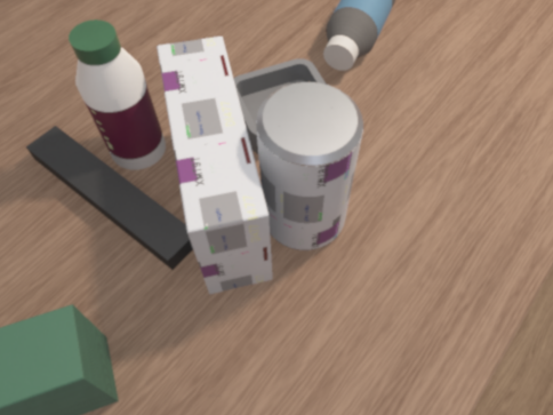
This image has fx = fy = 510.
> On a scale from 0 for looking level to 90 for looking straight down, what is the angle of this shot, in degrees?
60
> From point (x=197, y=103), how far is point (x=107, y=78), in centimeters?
6.6
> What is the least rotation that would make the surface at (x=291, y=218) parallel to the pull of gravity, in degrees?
0
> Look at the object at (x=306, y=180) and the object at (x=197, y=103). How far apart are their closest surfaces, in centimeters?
0.4
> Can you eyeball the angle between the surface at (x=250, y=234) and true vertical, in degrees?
0
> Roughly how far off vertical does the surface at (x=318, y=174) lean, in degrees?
0
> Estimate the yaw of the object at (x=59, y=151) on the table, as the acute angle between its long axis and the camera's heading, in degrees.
49
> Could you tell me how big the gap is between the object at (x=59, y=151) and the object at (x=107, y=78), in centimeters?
1.0
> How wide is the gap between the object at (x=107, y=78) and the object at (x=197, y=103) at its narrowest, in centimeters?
1.4
